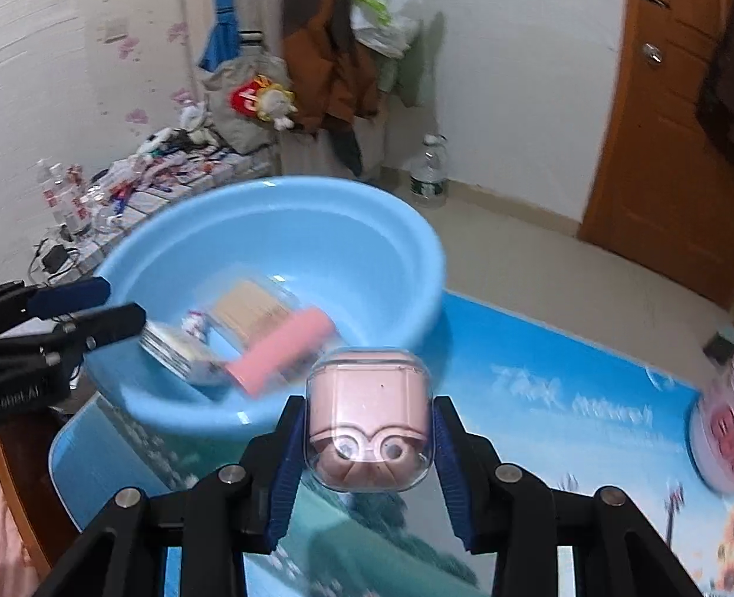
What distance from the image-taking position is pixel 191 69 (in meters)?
1.039

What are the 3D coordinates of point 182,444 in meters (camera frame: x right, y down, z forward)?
(-0.133, 0.104, 0.221)

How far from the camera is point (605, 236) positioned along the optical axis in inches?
51.34

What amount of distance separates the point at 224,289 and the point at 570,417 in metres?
0.321

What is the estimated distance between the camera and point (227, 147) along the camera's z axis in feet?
3.414

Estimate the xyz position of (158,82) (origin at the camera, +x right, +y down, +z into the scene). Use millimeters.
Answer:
(-738, -778, 961)

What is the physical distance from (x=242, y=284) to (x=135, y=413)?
20.3 cm

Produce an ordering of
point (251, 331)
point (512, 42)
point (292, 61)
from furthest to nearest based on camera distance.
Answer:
point (512, 42)
point (292, 61)
point (251, 331)

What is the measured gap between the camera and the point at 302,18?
2.504ft

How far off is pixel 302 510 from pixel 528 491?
17.0 centimetres

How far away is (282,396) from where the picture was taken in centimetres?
14.6

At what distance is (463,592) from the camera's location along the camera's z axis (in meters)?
0.149

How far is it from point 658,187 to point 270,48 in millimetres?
1472

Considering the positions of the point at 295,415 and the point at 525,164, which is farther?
the point at 525,164

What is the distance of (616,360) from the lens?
0.273 meters

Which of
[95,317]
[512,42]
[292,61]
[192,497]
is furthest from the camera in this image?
[512,42]

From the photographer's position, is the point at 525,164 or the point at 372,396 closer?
the point at 372,396

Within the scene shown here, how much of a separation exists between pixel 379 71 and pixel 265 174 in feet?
1.698

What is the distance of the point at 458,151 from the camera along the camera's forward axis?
4.919ft

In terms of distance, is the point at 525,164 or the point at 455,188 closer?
the point at 525,164

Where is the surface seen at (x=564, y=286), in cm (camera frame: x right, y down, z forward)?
(72.2, -4.7, 118.4)

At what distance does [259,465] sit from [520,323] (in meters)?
0.285

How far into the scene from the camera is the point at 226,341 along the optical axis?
0.292 meters
